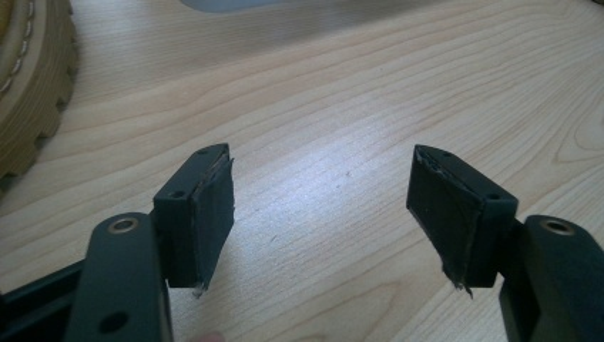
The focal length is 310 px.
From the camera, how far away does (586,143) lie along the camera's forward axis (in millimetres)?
204

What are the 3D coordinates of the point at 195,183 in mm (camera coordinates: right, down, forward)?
(-26, 3, 78)

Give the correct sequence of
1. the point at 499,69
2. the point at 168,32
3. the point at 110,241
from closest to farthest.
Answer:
1. the point at 110,241
2. the point at 168,32
3. the point at 499,69

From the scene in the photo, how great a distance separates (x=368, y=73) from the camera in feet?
0.632

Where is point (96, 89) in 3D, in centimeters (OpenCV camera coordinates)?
(-9.8, -3.9, 14.7)

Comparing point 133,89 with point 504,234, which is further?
point 133,89

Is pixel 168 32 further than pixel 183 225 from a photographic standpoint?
Yes

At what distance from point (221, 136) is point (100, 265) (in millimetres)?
96

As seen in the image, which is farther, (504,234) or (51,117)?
(51,117)

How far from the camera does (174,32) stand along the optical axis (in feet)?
0.577

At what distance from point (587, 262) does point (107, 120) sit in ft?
0.556

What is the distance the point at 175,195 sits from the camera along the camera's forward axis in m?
0.074

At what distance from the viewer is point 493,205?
7.1cm

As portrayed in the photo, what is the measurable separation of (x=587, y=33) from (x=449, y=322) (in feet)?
1.042

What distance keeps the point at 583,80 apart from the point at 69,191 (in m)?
0.346

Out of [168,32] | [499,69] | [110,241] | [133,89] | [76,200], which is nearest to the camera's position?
[110,241]

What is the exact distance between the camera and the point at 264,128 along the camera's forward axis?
0.155m

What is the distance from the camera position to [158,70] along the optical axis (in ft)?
0.526

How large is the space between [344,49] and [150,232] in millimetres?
172

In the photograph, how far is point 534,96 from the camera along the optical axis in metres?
0.218

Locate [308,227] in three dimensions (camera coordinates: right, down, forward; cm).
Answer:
(0.4, 2.5, 13.5)

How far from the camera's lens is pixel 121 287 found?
0.054 meters

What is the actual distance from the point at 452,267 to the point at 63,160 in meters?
0.150
